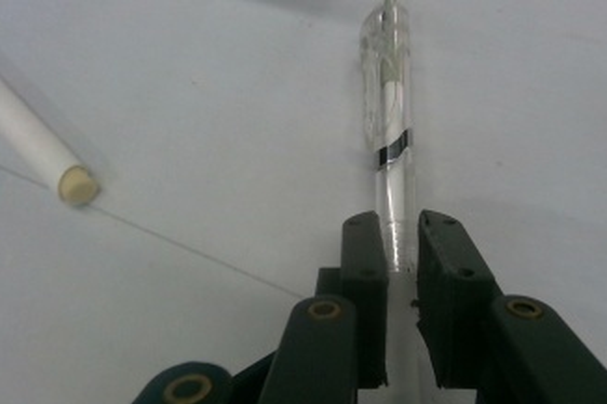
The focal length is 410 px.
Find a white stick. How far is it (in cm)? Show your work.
Position in the image: (38, 144)
Edges: (10, 141), (36, 117)
Apparent span = sqrt((36 - 10)^2 + (141 - 117)^2) = 35 px
True span ≈ 1.1 cm
Depth = focal length * true span / apparent span = 410 * 1.1 / 35 = 12.9 cm
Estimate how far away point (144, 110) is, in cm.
14.3
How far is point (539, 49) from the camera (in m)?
0.13
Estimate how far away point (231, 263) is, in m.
0.13
